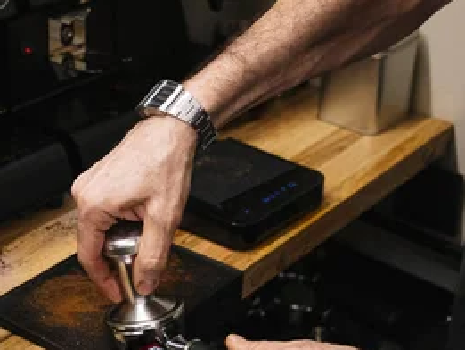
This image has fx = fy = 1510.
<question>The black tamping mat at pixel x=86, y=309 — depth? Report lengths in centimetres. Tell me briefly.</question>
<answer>Depth: 121cm.</answer>
